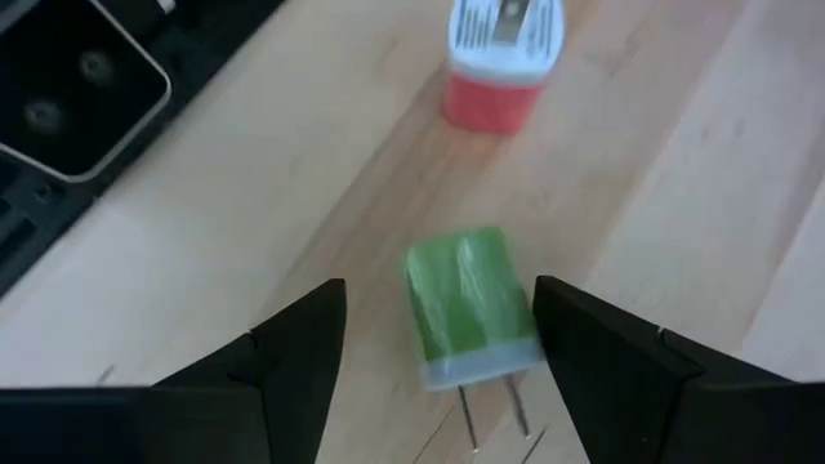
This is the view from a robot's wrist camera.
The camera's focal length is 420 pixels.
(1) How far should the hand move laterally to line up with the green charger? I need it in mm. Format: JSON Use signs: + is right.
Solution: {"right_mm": 2}
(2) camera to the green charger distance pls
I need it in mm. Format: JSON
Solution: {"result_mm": 95}
